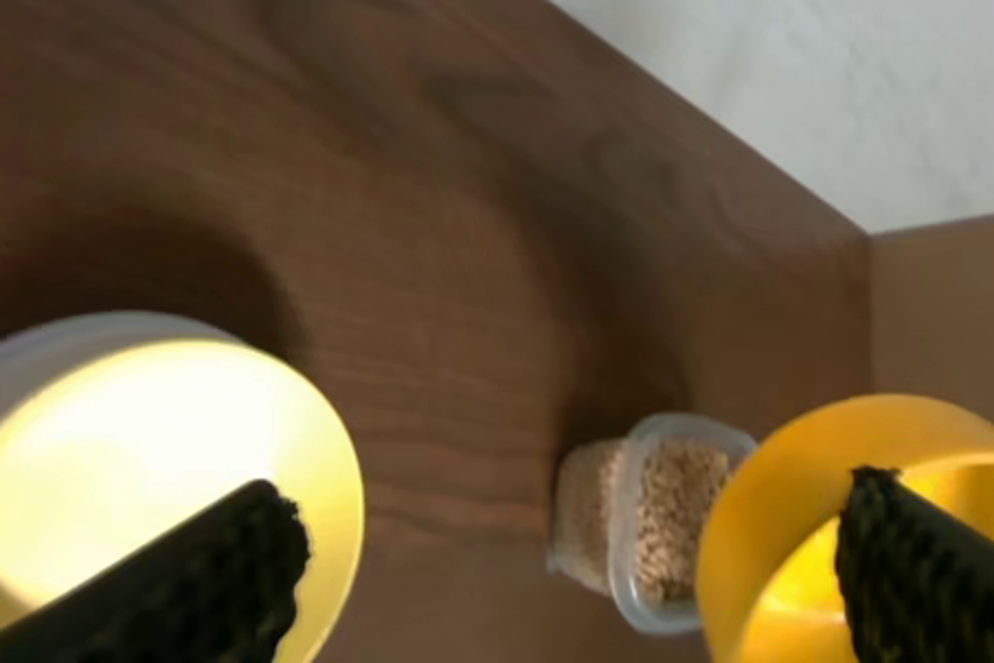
Does the TCP fall short of the pale-yellow bowl seen at <181, 420> after 5 centimeters along its heading?
Yes.
Tell me the sideways offset of the pale-yellow bowl seen at <181, 420> relative to the end effector. Use centimeters. Reply in plain English.
In the left-right direction, the pale-yellow bowl seen at <181, 420> is displaced from the claw by 13.3 centimeters left.
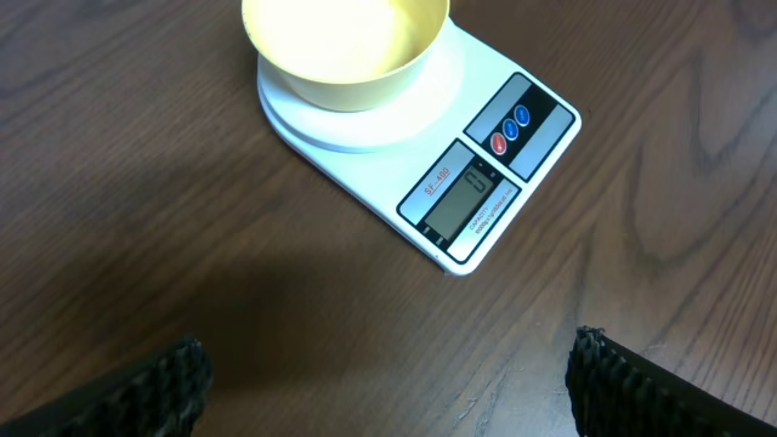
Does the TCP fall short of the pale-yellow bowl seen at <346, 47> after 30 centimeters along its heading?
No.
Tell me the sideways offset of the pale-yellow bowl seen at <346, 47> relative to the end effector. Use centimeters. Reply in plain English.
In the left-right direction, the pale-yellow bowl seen at <346, 47> is displaced from the claw by 2.9 centimeters left.
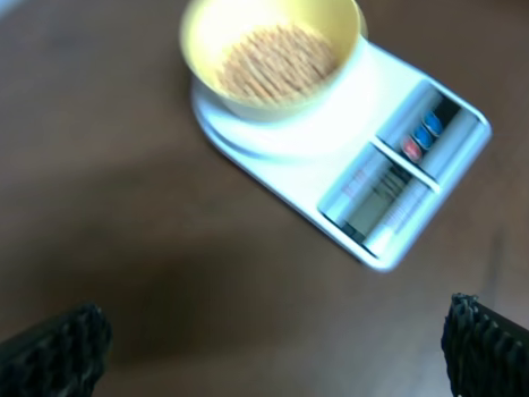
Does the TCP fall short of the scale seen at <363, 162> after 10 centimeters along its heading?
Yes.
Tell me the sideways offset of the bowl seen at <227, 11> relative to the end effector. Use centimeters. Reply in plain English.
In the left-right direction, the bowl seen at <227, 11> is displaced from the claw by 3.8 centimeters left.
